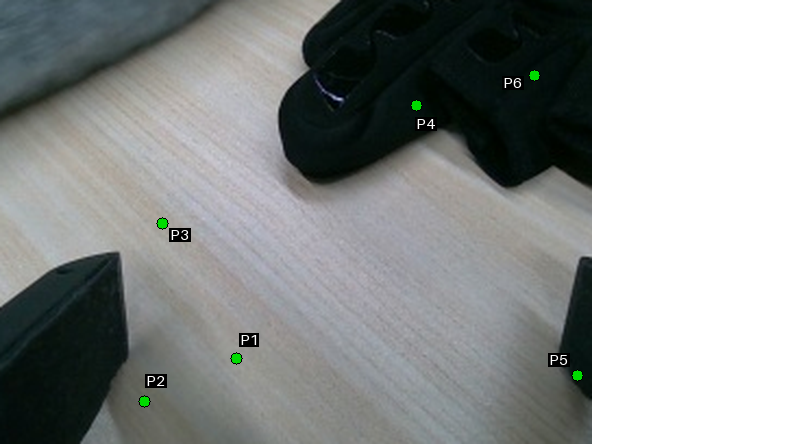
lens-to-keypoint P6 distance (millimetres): 117
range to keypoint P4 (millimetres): 118
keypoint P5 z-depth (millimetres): 91
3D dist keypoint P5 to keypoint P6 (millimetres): 71
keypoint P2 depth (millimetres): 94
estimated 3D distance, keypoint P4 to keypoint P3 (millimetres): 69
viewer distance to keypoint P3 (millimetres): 113
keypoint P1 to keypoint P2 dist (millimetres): 20
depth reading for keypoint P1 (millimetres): 98
